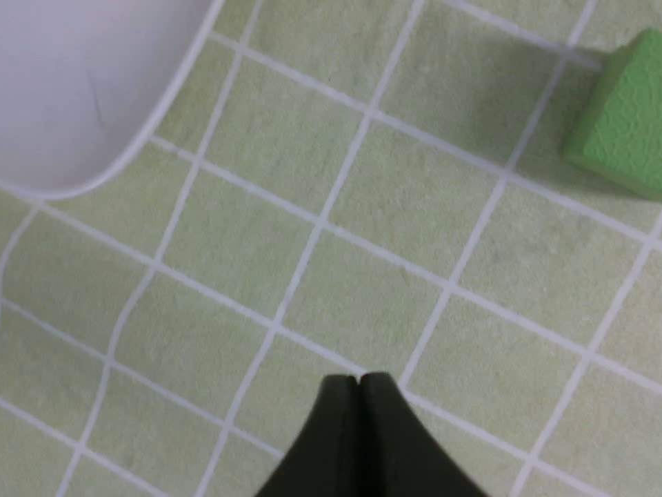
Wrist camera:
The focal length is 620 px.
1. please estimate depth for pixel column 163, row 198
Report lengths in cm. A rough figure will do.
22
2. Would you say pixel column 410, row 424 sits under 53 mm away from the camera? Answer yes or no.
No
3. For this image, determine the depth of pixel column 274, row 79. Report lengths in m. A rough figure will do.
0.21
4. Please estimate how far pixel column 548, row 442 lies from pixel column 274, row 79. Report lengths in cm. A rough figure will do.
15
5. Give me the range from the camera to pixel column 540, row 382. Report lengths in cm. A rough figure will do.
21
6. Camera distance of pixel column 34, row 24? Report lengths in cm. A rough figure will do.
22
